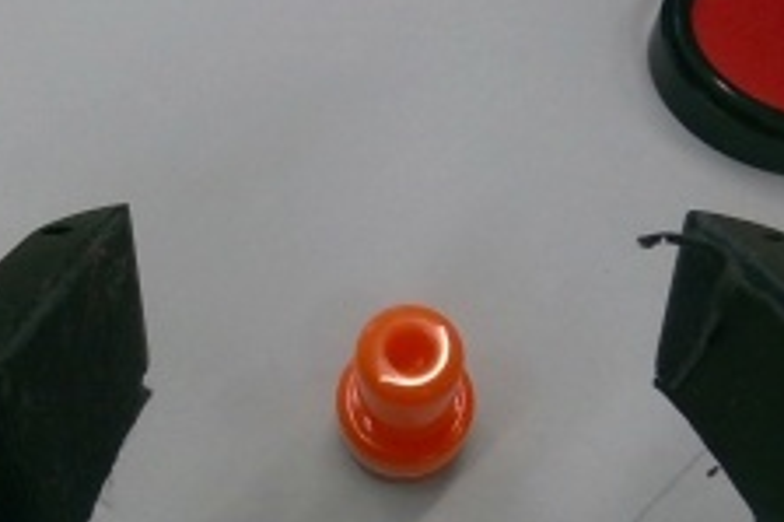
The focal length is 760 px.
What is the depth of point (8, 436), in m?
0.07
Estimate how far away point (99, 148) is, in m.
0.18
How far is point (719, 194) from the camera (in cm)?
17.5
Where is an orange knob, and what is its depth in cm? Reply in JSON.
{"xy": [407, 397], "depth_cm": 12.2}
